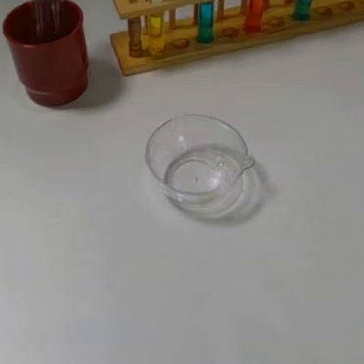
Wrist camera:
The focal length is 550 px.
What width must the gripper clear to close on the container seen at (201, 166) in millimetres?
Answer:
Something like 89mm.
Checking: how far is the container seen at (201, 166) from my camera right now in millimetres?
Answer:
That's 509mm.
